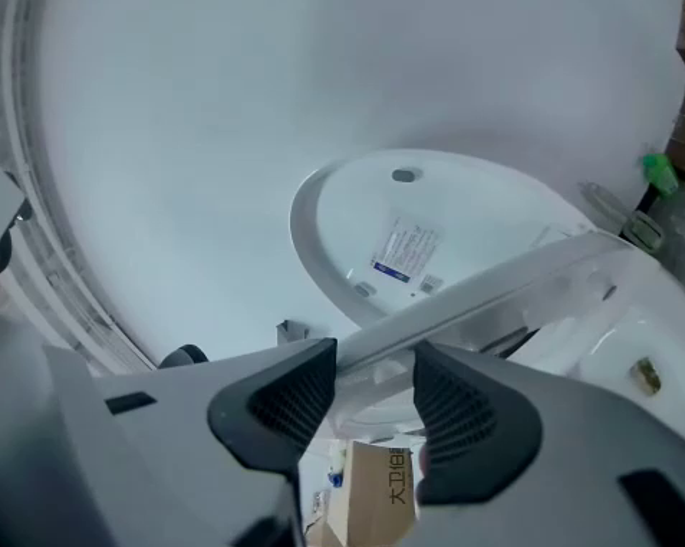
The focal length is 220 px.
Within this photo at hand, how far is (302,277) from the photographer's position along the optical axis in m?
0.649

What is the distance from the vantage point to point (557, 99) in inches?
8.10

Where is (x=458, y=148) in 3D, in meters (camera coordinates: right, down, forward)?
(0.218, -0.235, 0.329)

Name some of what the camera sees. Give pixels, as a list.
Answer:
- seat (494,289)

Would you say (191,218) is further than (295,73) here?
Yes

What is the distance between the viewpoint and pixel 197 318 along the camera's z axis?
975 millimetres

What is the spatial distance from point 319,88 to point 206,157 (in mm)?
319

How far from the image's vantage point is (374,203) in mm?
380

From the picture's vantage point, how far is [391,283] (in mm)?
465

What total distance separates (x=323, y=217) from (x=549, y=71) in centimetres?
54.9

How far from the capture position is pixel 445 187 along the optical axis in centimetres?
30.8

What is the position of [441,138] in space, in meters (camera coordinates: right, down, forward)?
(0.180, -0.249, 0.325)

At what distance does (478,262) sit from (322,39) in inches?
19.85

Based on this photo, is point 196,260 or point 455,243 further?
point 196,260

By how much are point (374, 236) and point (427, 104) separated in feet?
0.891

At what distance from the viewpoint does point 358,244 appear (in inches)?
17.50

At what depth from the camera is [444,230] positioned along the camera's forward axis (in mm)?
354

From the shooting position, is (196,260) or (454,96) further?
(196,260)
